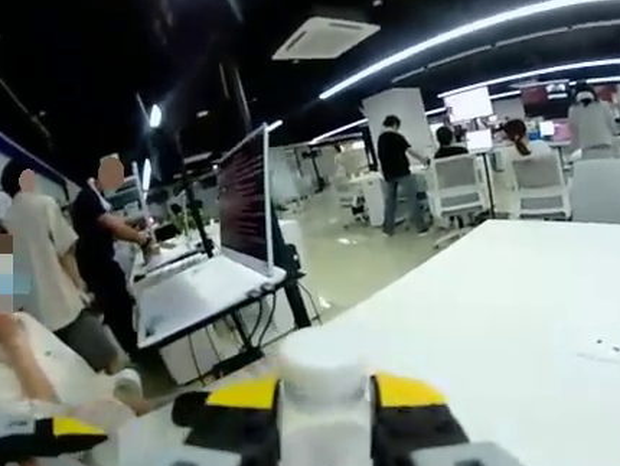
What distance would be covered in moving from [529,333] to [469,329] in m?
0.104

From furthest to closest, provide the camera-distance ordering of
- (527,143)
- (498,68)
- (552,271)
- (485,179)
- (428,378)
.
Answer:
1. (498,68)
2. (485,179)
3. (527,143)
4. (552,271)
5. (428,378)

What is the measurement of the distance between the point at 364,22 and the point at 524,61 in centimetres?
360.8

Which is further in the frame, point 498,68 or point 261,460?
point 498,68

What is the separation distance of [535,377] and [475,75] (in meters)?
5.883

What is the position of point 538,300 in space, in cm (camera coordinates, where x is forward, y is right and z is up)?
(41.1, 40.1, -11.6)

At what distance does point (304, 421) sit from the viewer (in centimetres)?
9.1

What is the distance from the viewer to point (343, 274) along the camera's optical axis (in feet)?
9.775

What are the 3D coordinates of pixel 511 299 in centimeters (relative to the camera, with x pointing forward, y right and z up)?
(45.4, 36.7, -11.9)

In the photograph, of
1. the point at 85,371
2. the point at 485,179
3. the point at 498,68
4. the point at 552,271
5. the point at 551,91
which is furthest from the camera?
the point at 498,68

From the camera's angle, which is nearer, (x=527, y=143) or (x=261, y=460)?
(x=261, y=460)

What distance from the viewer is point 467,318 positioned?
453mm

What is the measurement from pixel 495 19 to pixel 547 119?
5.078 feet

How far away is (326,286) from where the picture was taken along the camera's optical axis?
2.819m

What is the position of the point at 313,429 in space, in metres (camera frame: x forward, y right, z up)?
(0.090, 0.001, -0.068)

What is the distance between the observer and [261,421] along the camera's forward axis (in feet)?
0.249

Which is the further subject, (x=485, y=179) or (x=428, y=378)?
(x=485, y=179)

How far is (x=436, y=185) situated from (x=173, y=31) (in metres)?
2.520

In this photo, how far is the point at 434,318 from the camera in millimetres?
489

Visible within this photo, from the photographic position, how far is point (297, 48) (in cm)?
294.4

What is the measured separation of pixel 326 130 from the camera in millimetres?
5400

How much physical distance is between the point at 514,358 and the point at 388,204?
11.642 feet

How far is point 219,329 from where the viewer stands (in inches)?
67.65
